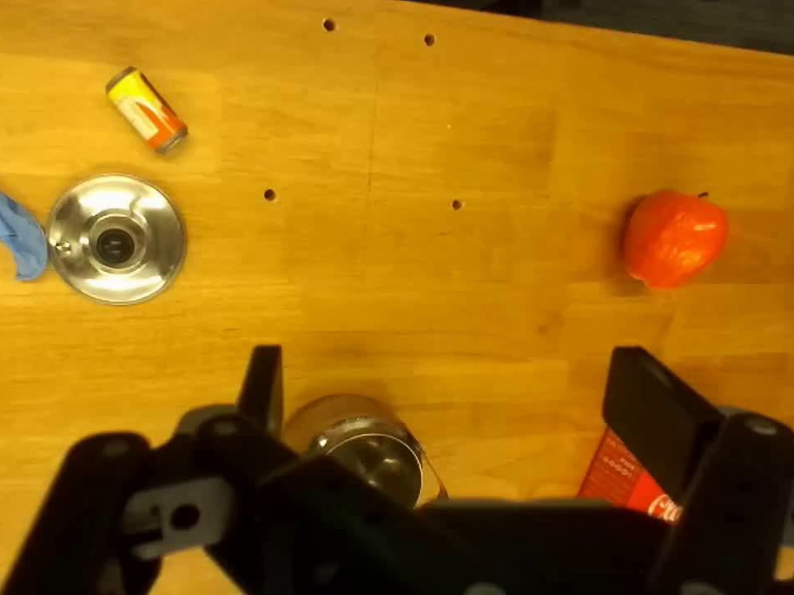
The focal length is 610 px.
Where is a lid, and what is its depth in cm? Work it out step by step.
Position in the image: (115, 226)
Edge pixels: (48, 239), (185, 239)
Span in pixels = 185 - 48 = 137 px
Real span ~ 9.3 cm
Distance = focal length * real span / span in pixels = 610 * 9.3 / 137 = 41.4 cm
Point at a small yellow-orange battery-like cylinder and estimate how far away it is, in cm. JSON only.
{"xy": [133, 96], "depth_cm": 40.0}
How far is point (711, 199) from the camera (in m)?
0.59
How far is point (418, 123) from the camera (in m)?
0.49
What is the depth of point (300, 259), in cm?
48.8
